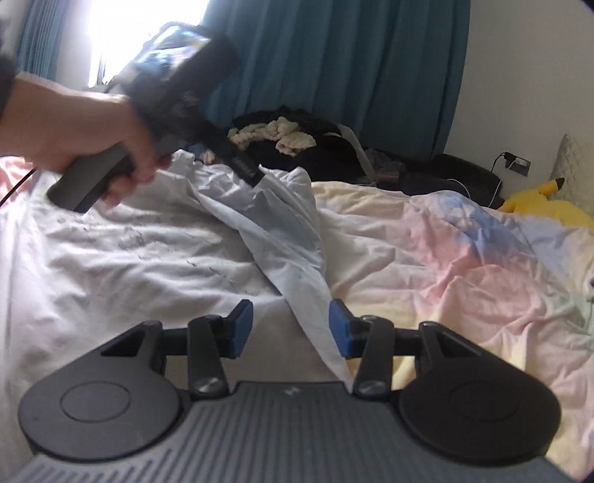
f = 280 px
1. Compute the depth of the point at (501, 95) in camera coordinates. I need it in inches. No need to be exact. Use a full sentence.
The point at (501, 95) is at a depth of 43 inches.
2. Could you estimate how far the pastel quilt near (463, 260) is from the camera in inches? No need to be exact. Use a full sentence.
The pastel quilt near (463, 260) is at a depth of 14 inches.
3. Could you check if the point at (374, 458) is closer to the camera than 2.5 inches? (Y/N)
Y.
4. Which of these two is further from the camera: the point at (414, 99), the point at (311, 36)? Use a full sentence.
Out of the point at (414, 99) and the point at (311, 36), the one further from the camera is the point at (414, 99).
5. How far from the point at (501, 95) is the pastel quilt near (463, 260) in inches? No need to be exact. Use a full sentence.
The actual distance between the pastel quilt near (463, 260) and the point at (501, 95) is close to 59 inches.
